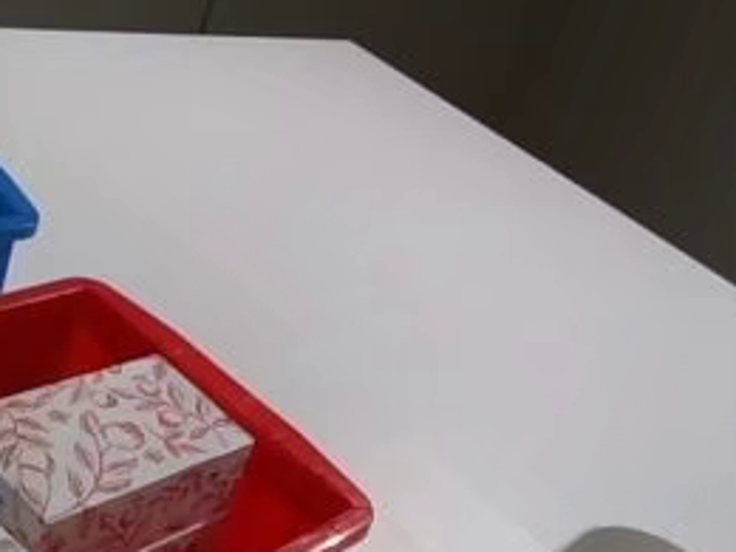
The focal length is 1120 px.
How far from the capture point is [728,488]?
0.694 meters

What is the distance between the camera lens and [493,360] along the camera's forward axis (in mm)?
725

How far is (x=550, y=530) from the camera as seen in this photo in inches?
24.10

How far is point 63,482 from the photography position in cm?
37.1

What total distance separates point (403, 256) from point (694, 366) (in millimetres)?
220

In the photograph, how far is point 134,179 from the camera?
773 millimetres

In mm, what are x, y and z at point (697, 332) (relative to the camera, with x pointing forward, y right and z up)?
(815, 242, -42)

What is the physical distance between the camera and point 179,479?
1.314 feet

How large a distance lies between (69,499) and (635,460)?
16.75 inches

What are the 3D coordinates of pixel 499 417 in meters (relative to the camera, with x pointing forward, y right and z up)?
(0.680, 0.081, -0.087)

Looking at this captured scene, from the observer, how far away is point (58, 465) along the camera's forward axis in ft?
1.236

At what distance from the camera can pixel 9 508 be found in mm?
364

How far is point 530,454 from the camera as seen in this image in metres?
0.662

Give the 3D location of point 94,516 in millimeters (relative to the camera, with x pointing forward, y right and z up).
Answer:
(373, -92, -81)
